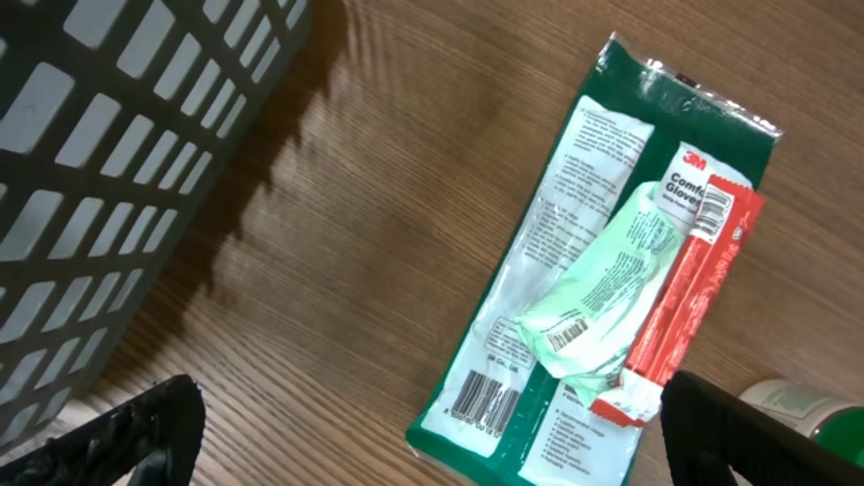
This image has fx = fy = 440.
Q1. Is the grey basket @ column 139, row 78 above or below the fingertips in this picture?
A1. above

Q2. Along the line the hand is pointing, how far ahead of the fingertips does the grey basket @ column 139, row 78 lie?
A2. 0.108 m

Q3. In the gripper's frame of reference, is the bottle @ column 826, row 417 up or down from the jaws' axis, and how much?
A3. 0.115 m down

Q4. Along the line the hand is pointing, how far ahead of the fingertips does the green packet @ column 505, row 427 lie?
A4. 0.122 m

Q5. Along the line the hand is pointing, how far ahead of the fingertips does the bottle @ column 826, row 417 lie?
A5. 0.099 m

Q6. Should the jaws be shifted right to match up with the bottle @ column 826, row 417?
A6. yes

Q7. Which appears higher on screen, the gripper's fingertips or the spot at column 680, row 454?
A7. the gripper's fingertips

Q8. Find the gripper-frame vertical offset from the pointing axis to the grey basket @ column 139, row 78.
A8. 0.056 m up

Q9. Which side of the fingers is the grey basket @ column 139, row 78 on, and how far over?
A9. 0.114 m left

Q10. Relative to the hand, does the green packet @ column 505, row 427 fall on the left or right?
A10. right

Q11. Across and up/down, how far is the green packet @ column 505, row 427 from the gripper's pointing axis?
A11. 0.044 m right, 0.148 m down

